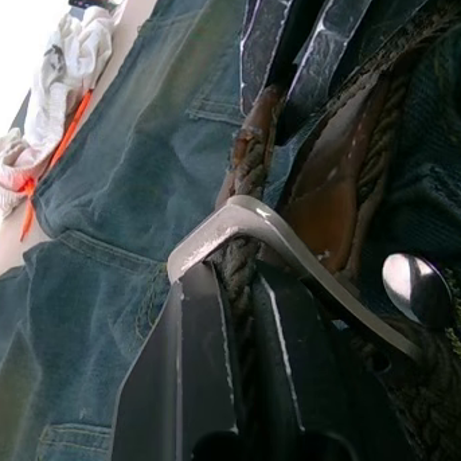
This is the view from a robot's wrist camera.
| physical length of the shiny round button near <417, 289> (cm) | 1.7 |
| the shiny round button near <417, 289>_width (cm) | 1.1 |
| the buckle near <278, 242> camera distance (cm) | 8.9 |
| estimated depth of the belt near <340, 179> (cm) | 10.3 |
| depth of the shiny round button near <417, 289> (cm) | 10.3 |
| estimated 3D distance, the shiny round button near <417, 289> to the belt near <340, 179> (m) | 0.027 |
